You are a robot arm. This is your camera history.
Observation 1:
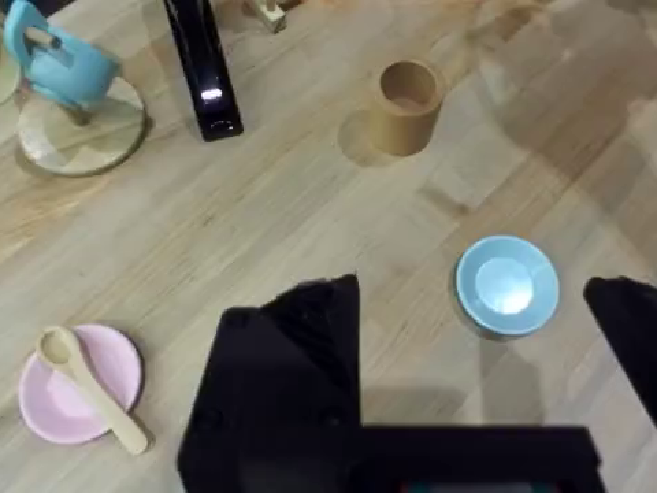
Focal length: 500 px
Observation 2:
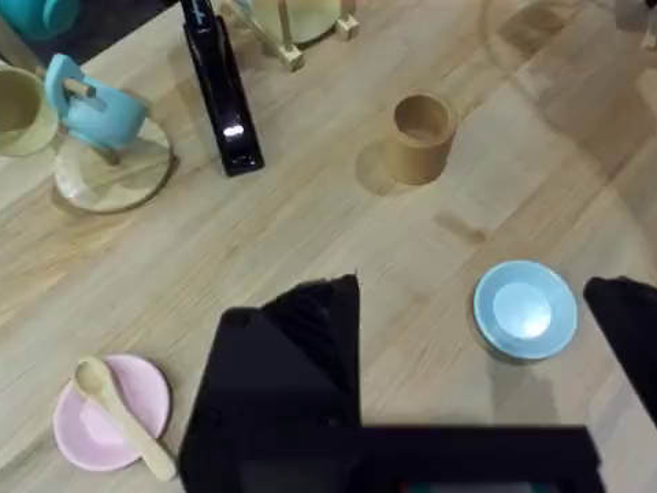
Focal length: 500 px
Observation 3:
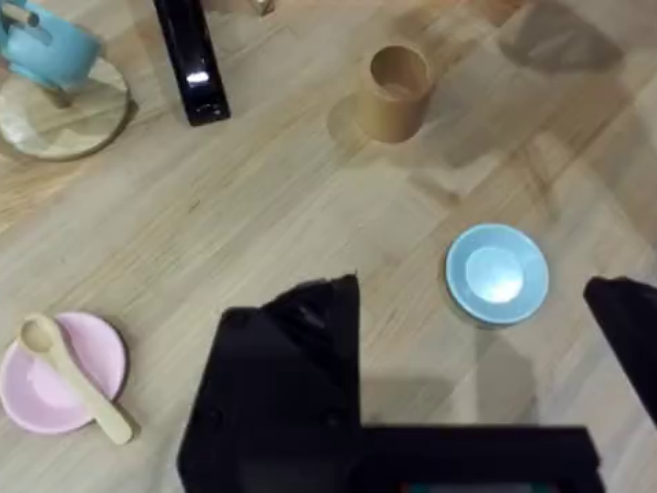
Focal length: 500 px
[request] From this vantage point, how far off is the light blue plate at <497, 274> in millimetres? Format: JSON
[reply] {"value_mm": 378}
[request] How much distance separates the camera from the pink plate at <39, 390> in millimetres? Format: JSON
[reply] {"value_mm": 344}
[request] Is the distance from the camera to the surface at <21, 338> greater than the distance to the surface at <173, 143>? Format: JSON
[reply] {"value": false}
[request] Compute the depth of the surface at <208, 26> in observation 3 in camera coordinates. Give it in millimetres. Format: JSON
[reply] {"value_mm": 456}
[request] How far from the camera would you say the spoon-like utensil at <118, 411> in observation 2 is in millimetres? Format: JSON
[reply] {"value_mm": 352}
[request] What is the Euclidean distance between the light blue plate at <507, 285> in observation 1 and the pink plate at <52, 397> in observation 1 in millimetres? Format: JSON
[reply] {"value_mm": 335}
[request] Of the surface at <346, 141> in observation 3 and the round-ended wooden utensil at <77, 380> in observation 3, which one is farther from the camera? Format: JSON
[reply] {"value": "surface at <346, 141> in observation 3"}
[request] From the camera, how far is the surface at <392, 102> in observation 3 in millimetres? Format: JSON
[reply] {"value_mm": 369}
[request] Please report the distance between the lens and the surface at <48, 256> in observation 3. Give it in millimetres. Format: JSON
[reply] {"value_mm": 380}
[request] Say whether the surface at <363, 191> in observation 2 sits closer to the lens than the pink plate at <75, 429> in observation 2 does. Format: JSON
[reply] {"value": false}
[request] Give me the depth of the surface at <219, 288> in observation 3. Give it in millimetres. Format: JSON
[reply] {"value_mm": 375}
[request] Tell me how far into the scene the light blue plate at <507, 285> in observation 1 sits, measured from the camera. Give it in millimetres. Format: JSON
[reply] {"value_mm": 379}
